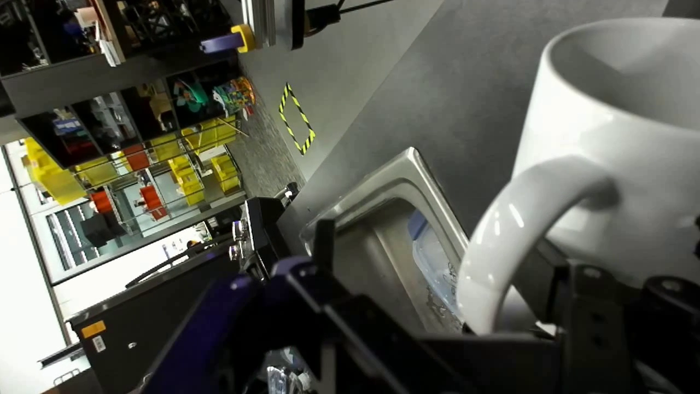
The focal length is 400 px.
Of the two, the spot at pixel (401,76) and the spot at pixel (214,18), the farther is the spot at pixel (214,18).
The spot at pixel (76,24) appears at a camera distance of 3.41m.
Relative to the camera, the spot at pixel (46,345) sits at a depth of 4.73m.
Of the spot at pixel (303,98) and the spot at pixel (44,343), the one nearer the lens is the spot at pixel (303,98).
